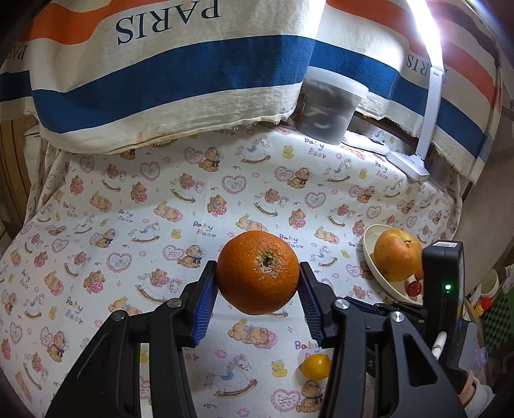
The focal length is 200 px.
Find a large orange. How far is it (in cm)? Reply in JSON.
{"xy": [257, 269], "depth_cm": 9.6}
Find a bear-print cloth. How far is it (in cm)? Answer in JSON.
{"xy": [118, 231], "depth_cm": 23.5}
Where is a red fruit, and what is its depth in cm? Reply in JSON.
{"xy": [413, 289], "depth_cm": 23.0}
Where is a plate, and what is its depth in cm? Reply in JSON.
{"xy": [370, 240], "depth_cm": 32.2}
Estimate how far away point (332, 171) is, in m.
0.277
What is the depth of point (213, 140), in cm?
24.6
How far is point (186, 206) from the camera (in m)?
0.294
